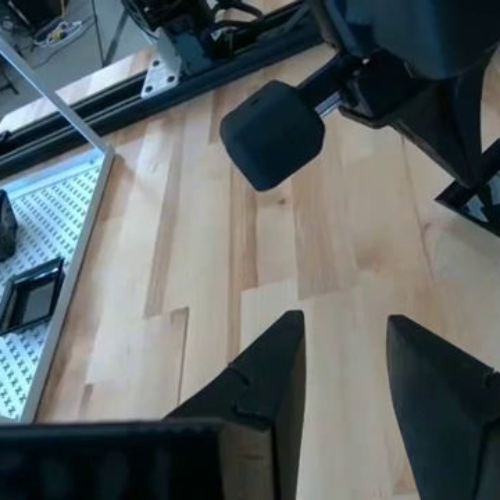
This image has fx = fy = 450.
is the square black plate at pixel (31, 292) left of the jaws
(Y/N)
Y
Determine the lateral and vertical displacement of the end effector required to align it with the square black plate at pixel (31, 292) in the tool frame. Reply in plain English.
The gripper should go 10.1 inches left and 4.4 inches down.
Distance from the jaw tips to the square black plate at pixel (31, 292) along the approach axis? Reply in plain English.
10.3 inches from the fingertips.
